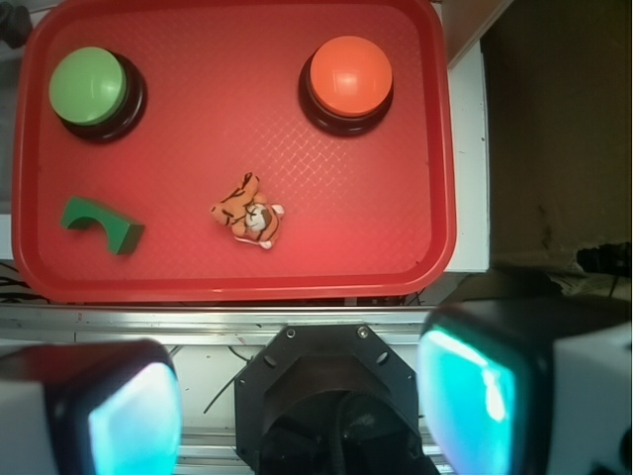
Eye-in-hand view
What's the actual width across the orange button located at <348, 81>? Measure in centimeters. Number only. 7.0
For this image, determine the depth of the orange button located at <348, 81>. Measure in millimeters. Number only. 264
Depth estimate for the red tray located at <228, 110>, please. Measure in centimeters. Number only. 29.4
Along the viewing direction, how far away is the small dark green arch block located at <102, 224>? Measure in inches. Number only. 11.3
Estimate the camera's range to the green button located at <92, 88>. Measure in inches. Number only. 10.2
